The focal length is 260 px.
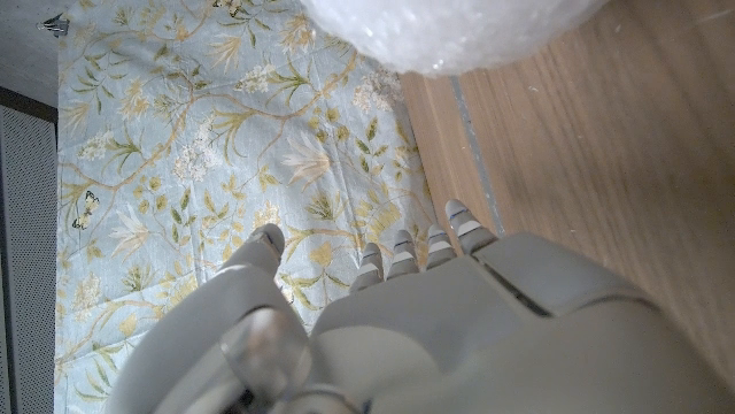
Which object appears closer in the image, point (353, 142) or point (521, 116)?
point (521, 116)

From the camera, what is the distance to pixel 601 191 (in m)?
0.133

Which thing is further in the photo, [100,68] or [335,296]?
[100,68]

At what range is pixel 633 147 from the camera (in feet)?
0.367

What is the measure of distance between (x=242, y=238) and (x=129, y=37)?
2.139ft

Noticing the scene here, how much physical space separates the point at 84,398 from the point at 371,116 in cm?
78.0

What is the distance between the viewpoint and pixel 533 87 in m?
0.161

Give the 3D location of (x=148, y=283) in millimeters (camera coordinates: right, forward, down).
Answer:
(-447, 536, 135)

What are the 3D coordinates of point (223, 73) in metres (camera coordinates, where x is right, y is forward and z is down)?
(-0.333, 0.613, -0.309)

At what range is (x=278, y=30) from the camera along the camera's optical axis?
2.012 feet

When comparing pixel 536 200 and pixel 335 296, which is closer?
pixel 536 200

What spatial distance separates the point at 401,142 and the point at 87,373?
0.768 meters

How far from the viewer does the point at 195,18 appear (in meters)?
0.670

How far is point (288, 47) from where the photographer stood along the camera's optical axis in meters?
0.601

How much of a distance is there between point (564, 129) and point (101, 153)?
89.9cm

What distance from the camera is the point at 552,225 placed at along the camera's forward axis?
0.576 feet

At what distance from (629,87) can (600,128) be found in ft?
0.069

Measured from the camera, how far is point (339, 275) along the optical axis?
0.462 metres

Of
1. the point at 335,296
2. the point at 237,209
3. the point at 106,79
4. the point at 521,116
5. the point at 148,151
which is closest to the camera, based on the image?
the point at 521,116

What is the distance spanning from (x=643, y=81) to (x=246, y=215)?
548mm

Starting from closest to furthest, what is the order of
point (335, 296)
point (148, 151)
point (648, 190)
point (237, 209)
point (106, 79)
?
point (648, 190)
point (335, 296)
point (237, 209)
point (148, 151)
point (106, 79)

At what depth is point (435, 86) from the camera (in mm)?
337

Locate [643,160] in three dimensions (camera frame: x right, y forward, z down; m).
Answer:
(0.121, 0.109, -0.021)
